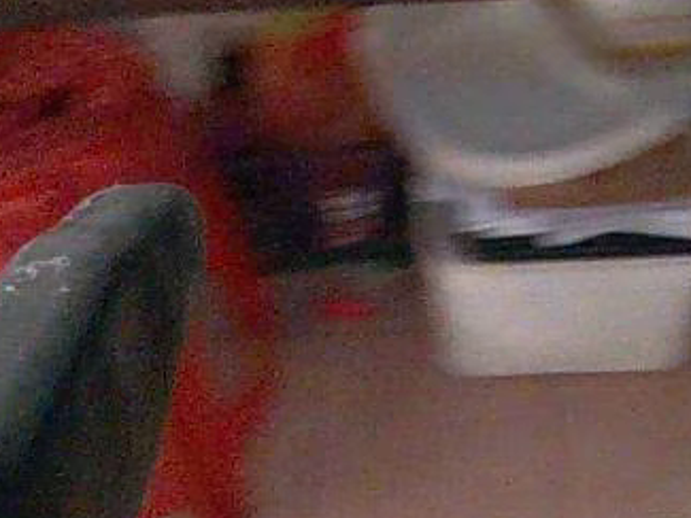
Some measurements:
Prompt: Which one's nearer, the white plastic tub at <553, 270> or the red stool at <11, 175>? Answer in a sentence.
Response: The red stool is nearer.

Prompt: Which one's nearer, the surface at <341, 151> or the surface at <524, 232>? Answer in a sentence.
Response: The surface at <524, 232> is nearer.

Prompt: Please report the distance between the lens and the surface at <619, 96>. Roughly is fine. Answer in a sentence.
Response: That's 91 cm.

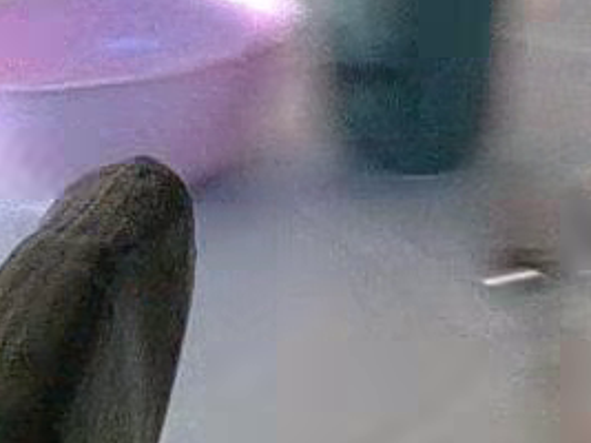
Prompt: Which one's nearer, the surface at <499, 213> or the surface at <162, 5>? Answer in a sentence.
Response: The surface at <499, 213> is nearer.

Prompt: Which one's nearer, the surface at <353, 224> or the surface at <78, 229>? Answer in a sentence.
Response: The surface at <78, 229> is nearer.

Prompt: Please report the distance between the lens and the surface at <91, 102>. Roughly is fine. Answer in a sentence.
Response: That's 28 cm.

